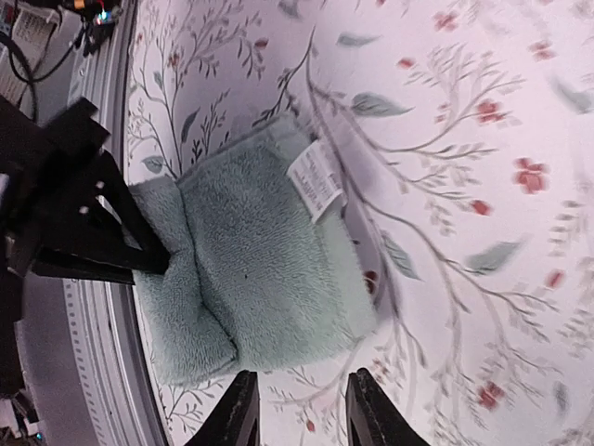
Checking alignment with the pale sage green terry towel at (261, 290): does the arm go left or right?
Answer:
left
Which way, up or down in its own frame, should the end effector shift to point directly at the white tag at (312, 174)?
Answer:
up
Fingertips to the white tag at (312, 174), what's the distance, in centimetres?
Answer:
9.4 cm
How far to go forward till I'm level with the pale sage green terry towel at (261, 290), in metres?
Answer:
0.071 m
